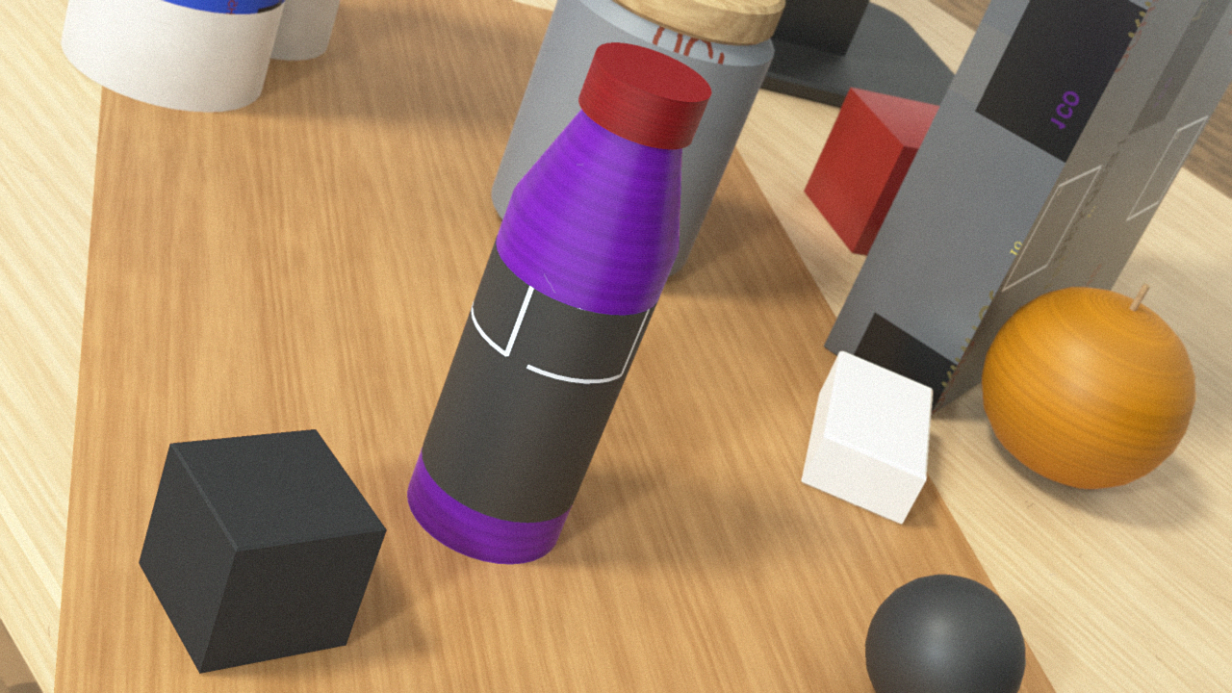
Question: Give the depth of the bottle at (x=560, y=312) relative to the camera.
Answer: 41.1 cm.

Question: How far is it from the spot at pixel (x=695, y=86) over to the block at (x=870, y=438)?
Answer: 17.5 cm.

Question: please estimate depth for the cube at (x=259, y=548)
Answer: 36.5 cm.

